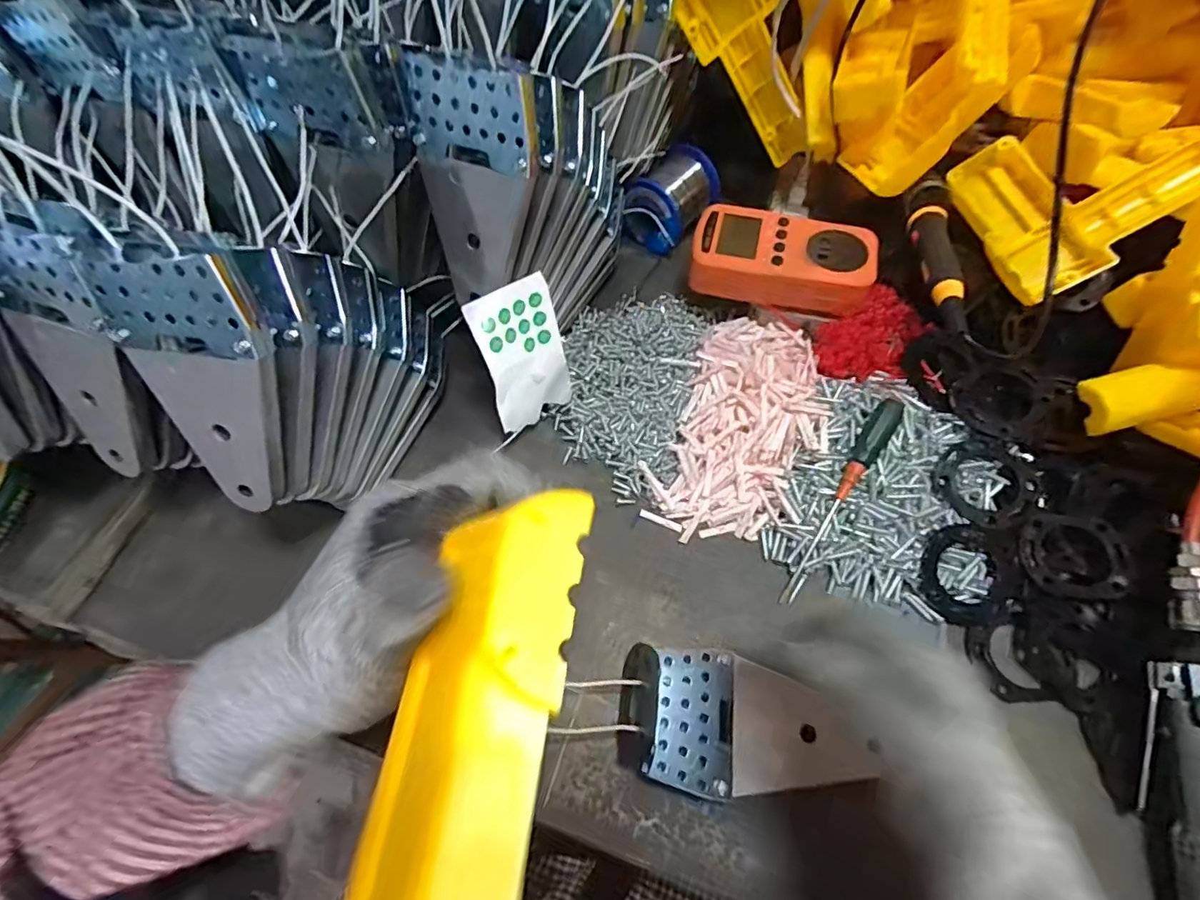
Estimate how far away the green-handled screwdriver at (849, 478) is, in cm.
34.1
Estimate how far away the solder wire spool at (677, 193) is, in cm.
45.4
